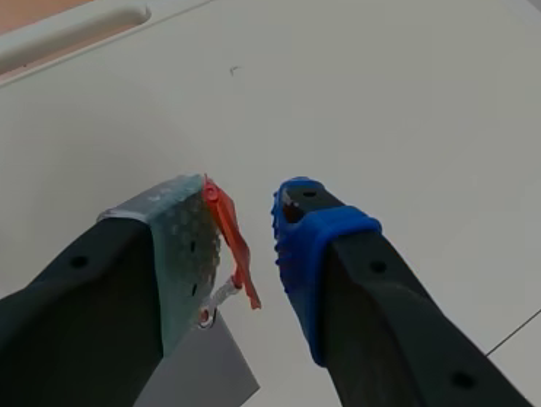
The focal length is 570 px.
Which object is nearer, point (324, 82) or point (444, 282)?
point (444, 282)

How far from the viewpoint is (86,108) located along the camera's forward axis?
30.6 cm

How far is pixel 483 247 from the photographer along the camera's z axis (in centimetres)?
28.3

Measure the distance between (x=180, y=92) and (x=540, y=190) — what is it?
20.3 centimetres

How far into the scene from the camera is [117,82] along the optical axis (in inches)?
12.41

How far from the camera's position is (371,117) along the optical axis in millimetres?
318

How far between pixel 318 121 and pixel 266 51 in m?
0.06

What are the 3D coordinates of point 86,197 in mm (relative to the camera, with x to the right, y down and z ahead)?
(-89, -3, 283)

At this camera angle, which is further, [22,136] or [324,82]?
[324,82]

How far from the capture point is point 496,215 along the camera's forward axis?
29.3 centimetres

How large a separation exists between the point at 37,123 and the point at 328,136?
0.15m

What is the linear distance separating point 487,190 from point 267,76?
0.450 feet

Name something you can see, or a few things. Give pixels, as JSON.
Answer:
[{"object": "small orange handle", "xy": [239, 256]}]

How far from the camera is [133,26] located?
0.33 metres

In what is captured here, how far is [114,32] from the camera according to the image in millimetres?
340

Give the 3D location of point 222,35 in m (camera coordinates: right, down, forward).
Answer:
(-0.028, -0.099, 0.337)

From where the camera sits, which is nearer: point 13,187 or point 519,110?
point 13,187

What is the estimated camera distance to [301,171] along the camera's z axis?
29.8 centimetres
